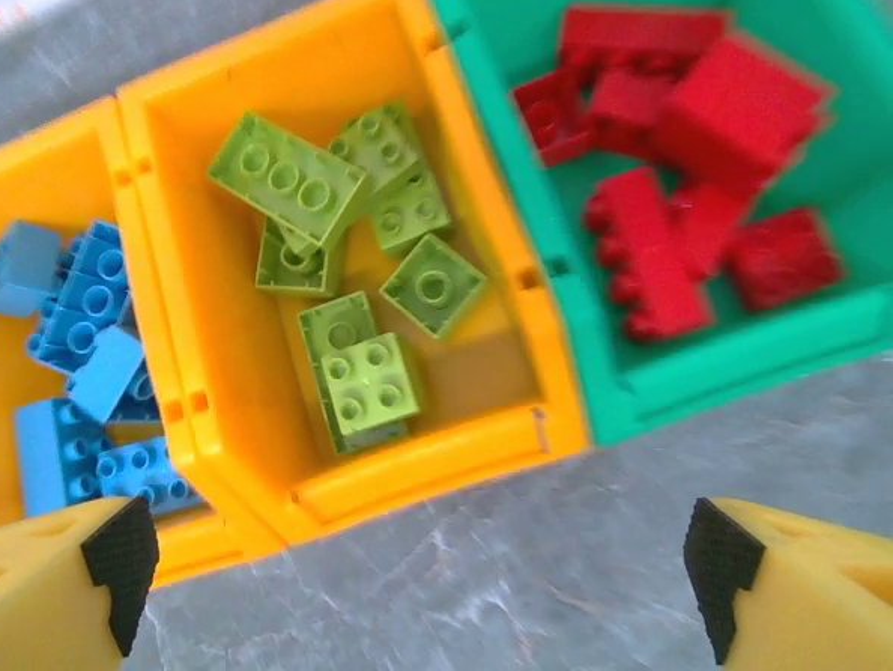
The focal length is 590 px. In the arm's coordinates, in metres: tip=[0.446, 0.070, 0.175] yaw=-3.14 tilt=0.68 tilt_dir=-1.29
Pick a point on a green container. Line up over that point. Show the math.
Green container: at (499, 0)
Spot straight below the gripper: (494, 468)
Offset right in the picture ~ 0.008 m
Offset up in the picture ~ 0.174 m
Picture right, in the arm's axes = (cos(yaw), sin(yaw)) = (cos(-3.14), sin(-3.14)) = (-1.000, -0.002)
Picture up, in the arm's axes = (-sin(yaw), cos(yaw)) = (0.002, -1.000)
Move = offset right * picture right + offset up * picture up = 0.008 * (-1.000, -0.002) + 0.174 * (0.002, -1.000) = (-0.008, -0.174) m
New position = tip + move = (0.446, 0.070) + (-0.008, -0.174) = (0.438, -0.104) m
Distance to move = sqrt((-0.008)**2 + (-0.174)**2) = 0.174 m
Lined up to begin with (within 0.02 m)? 0.174 >= 0.02, so no
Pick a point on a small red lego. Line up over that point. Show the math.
Small red lego: at (784, 261)
Spot straight below the gripper: (494, 468)
Offset right in the picture ~ 0.108 m
Offset up in the picture ~ 0.075 m
Picture right, in the arm's axes = (cos(yaw), sin(yaw)) = (cos(-3.14), sin(-3.14)) = (-1.000, -0.002)
Picture up, in the arm's axes = (-sin(yaw), cos(yaw)) = (0.002, -1.000)
Move = offset right * picture right + offset up * picture up = 0.108 * (-1.000, -0.002) + 0.075 * (0.002, -1.000) = (-0.108, -0.075) m
New position = tip + move = (0.446, 0.070) + (-0.108, -0.075) = (0.338, -0.005) m
Distance to move = sqrt((-0.108)**2 + (-0.075)**2) = 0.131 m
Lined up to begin with (within 0.02 m)? 0.131 >= 0.02, so no
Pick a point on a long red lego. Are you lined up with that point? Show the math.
Long red lego: at (550, 107)
Spot straight below the gripper: (494, 468)
Offset right in the picture ~ 0.026 m
Offset up in the picture ~ 0.144 m
Picture right, in the arm's axes = (cos(yaw), sin(yaw)) = (cos(-3.14), sin(-3.14)) = (-1.000, -0.002)
Picture up, in the arm's axes = (-sin(yaw), cos(yaw)) = (0.002, -1.000)
Move = offset right * picture right + offset up * picture up = 0.026 * (-1.000, -0.002) + 0.144 * (0.002, -1.000) = (-0.026, -0.144) m
New position = tip + move = (0.446, 0.070) + (-0.026, -0.144) = (0.420, -0.074) m
Distance to move = sqrt((-0.026)**2 + (-0.144)**2) = 0.146 m
Lined up (within 0.02 m)? 0.146 >= 0.02, so no
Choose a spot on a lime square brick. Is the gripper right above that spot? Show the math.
Lime square brick: at (436, 283)
Spot straight below the gripper: (494, 468)
Offset right in the picture ~ -0.023 m
Offset up in the picture ~ 0.073 m
Picture right, in the arm's axes = (cos(yaw), sin(yaw)) = (cos(-3.14), sin(-3.14)) = (-1.000, -0.002)
Picture up, in the arm's axes = (-sin(yaw), cos(yaw)) = (0.002, -1.000)
Move = offset right * picture right + offset up * picture up = -0.023 * (-1.000, -0.002) + 0.073 * (0.002, -1.000) = (0.023, -0.073) m
New position = tip + move = (0.446, 0.070) + (0.023, -0.073) = (0.469, -0.003) m
Distance to move = sqrt(0.023**2 + (-0.073)**2) = 0.077 m
Lined up (within 0.02 m)? 0.077 >= 0.02, so no
